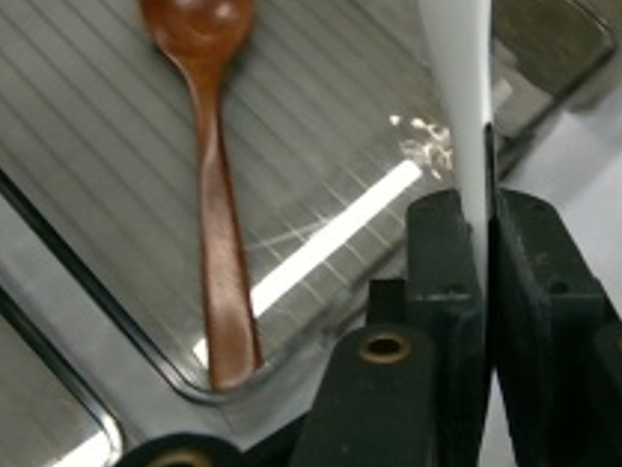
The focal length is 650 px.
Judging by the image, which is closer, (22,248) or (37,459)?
(37,459)

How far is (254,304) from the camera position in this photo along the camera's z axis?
218mm

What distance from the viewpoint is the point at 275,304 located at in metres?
0.219

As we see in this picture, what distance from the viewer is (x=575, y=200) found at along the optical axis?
0.241 metres

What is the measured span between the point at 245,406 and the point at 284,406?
0.038 ft

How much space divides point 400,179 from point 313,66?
0.192 ft

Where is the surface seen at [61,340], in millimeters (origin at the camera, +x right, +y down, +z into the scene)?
(-74, 32, 212)

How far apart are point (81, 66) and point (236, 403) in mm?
135

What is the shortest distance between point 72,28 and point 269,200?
10.1 centimetres

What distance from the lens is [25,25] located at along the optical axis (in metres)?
0.255

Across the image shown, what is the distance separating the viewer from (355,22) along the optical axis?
26.5 cm

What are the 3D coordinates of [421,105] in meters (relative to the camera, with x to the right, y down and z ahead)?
(0.044, -0.051, 0.251)

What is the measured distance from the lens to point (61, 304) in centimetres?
21.6

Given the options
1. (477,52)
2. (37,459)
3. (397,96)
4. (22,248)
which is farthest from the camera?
(397,96)

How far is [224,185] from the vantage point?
0.755ft

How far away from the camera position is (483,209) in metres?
0.092

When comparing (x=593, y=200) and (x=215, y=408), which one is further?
(x=593, y=200)

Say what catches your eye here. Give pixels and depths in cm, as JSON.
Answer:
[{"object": "clamped white spoon", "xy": [456, 7], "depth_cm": 9.1}, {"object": "brown wooden spoon", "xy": [206, 126], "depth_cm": 23.6}]
